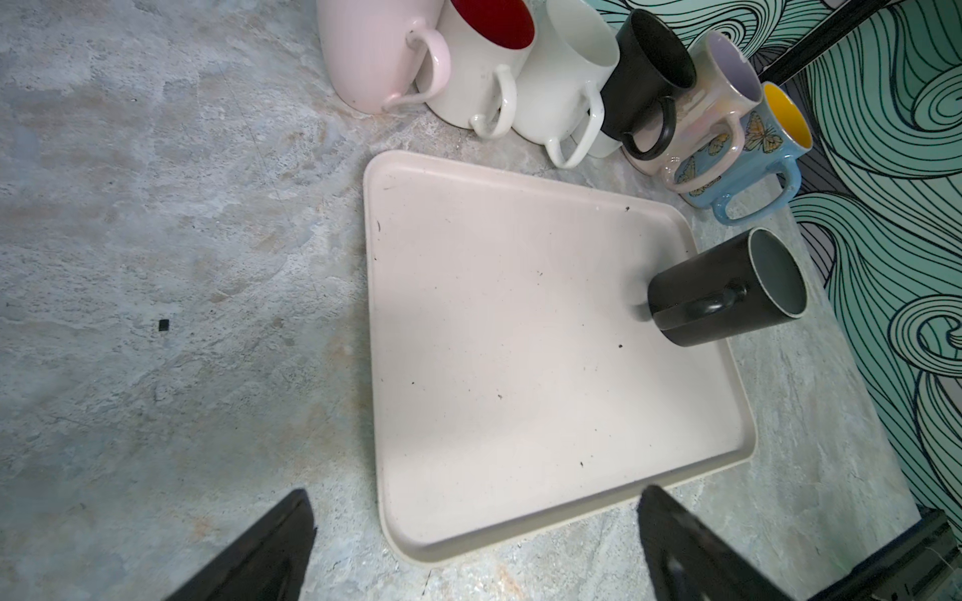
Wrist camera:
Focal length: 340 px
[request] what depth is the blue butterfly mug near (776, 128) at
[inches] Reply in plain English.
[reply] From where the picture was taken, the blue butterfly mug near (776, 128) is about 14in away.
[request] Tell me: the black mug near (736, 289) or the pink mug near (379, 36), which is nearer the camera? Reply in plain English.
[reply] Of the black mug near (736, 289) and the pink mug near (379, 36), the camera is closer to the pink mug.
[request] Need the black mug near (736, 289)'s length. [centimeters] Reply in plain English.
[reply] The estimate for the length of the black mug near (736, 289) is 13cm.
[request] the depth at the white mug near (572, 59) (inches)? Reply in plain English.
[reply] The white mug near (572, 59) is at a depth of 11in.
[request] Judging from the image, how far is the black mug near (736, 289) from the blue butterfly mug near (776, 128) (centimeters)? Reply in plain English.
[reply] The vector from the black mug near (736, 289) to the blue butterfly mug near (776, 128) has a length of 20cm.
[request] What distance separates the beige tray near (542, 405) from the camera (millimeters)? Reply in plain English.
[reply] The distance from the camera to the beige tray near (542, 405) is 263mm.
